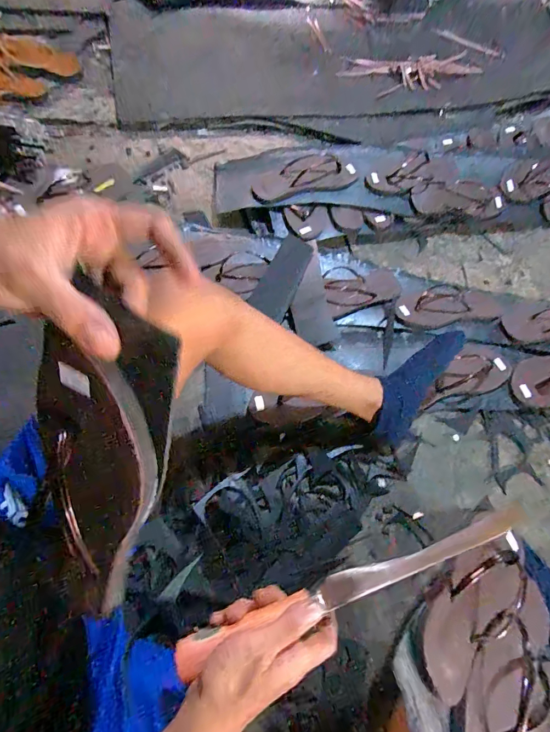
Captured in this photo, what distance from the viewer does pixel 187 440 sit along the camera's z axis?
2.003 ft

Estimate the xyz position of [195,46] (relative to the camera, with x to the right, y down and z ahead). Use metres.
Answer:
(-0.259, -1.035, 1.229)

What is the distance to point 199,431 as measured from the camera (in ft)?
2.025

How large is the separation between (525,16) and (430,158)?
1139 millimetres

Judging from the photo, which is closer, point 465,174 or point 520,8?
point 465,174

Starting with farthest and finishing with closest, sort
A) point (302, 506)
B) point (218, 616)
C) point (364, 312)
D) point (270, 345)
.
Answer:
point (364, 312)
point (302, 506)
point (270, 345)
point (218, 616)

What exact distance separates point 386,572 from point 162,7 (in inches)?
59.83

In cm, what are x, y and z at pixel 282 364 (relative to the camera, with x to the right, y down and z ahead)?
(1.0, -0.1, 49.6)

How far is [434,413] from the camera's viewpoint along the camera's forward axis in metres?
0.664

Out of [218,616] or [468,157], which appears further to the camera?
[468,157]

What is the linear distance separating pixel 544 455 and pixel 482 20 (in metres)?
1.742

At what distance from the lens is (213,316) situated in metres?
0.410

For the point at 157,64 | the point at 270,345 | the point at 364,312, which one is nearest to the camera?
the point at 270,345

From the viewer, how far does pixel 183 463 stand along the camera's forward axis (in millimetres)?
584

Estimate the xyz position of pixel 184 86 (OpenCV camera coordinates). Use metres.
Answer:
(-0.317, -0.977, 1.319)

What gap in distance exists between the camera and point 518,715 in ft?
1.131

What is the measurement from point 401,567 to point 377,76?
4.440 ft

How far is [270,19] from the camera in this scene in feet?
4.113

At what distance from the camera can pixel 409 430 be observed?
2.113 ft

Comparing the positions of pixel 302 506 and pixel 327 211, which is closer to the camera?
pixel 302 506

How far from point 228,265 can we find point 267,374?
334mm

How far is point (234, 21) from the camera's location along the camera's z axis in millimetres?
1182

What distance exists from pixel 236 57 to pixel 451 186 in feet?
2.992
